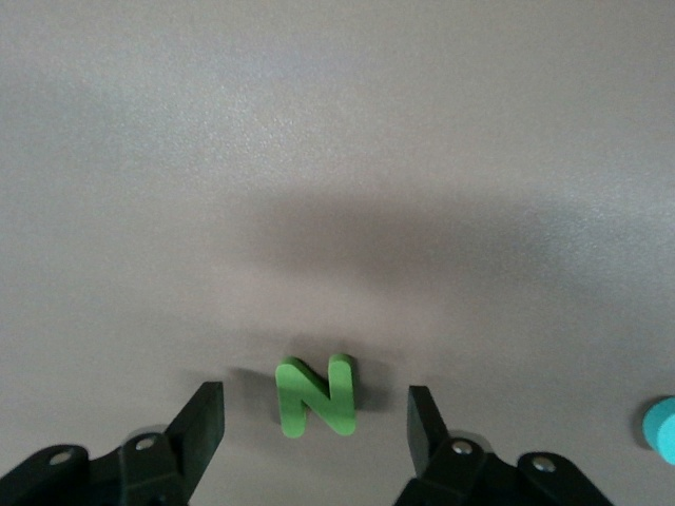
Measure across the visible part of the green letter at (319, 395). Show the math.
Actual size ≈ 2.9 cm
Edge pixels: (279, 398), (352, 394)
Apparent size = sqrt((352 - 279)^2 + (398 - 394)^2) = 73 px
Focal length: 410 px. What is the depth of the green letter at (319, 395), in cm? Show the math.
Depth = focal length * actual size / apparent size = 410 * 2.9 / 73 = 16.3 cm
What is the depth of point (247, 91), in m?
0.145
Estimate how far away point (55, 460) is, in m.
0.100
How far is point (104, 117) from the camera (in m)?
0.148
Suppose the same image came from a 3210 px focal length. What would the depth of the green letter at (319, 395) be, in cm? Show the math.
Depth = focal length * actual size / apparent size = 3210 * 2.9 / 73 = 127.5 cm
